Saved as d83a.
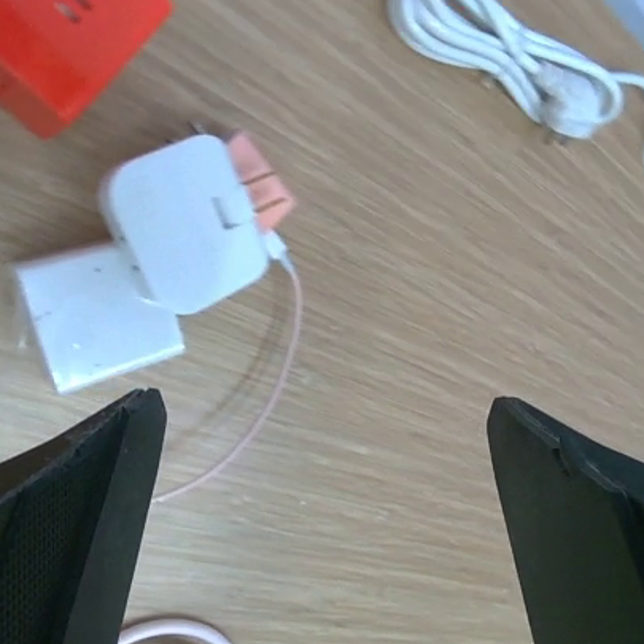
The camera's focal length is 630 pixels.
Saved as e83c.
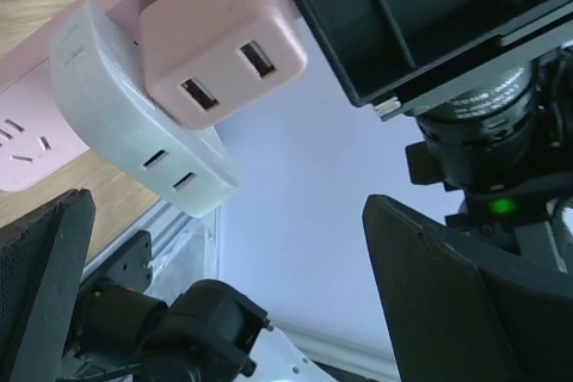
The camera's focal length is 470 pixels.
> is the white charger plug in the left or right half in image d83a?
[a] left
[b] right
[a] left
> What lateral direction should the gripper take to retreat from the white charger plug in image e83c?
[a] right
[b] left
[a] right
